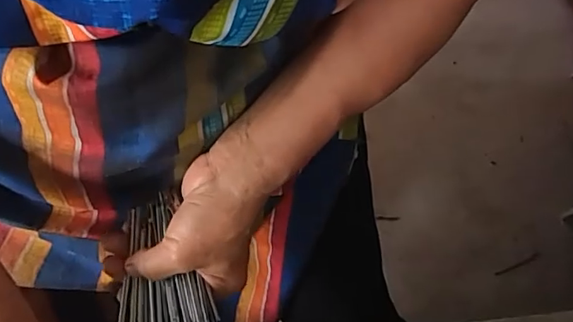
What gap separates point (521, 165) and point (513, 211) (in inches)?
4.06

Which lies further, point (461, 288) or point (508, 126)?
point (508, 126)

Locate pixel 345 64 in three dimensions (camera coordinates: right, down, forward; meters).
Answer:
(0.038, -0.062, 0.314)

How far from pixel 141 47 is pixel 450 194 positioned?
86.6 centimetres

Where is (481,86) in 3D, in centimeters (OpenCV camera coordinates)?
(42.2, -16.0, 105.5)

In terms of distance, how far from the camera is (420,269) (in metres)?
0.95

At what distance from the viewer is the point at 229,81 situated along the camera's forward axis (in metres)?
0.29

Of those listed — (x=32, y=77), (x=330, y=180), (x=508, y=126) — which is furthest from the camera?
(x=508, y=126)

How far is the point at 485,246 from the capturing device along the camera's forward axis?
981 mm

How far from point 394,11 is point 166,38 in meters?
0.15

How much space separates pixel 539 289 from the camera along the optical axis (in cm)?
93.4

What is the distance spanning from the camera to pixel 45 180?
0.34m

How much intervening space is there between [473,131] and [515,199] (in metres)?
0.17

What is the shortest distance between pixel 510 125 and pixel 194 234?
942mm

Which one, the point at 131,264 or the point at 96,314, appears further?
the point at 96,314

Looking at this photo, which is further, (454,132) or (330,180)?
(454,132)

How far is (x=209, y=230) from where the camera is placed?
0.973 feet

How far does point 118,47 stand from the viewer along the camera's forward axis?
0.857 feet

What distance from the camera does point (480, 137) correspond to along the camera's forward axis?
3.398 ft

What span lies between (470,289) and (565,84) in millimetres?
508

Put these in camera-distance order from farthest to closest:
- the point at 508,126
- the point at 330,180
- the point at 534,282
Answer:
the point at 508,126 > the point at 534,282 > the point at 330,180

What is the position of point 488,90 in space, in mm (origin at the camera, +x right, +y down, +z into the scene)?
(438, -153, 1058)

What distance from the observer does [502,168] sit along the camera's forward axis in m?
1.03
